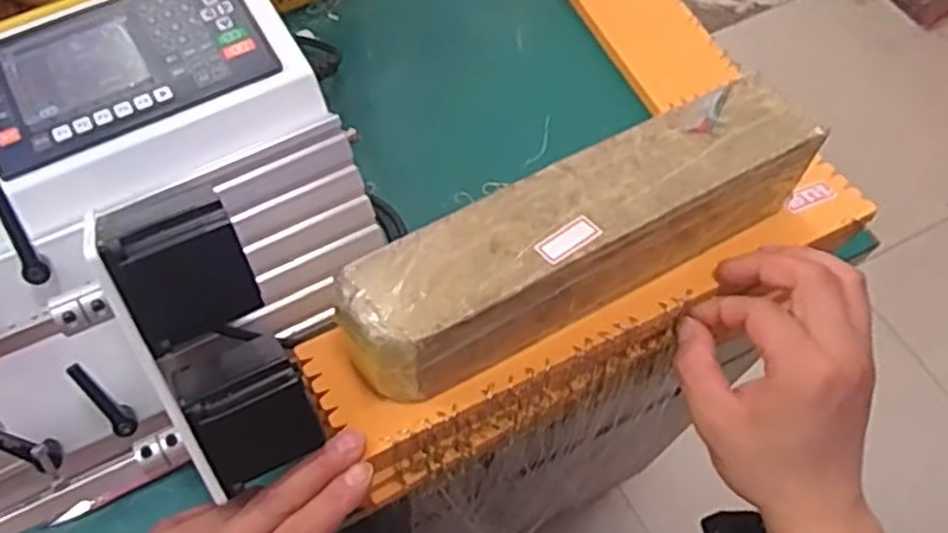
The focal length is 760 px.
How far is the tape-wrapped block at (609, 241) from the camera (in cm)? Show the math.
Edge pixels: (351, 360), (822, 126)
Actual span ≈ 28.9 cm
Span in the image = √((822 − 351)² + (360 − 126)²) = 526 px
Depth = focal length × actual span / span in the image = 760 × 28.9 / 526 = 41.8 cm
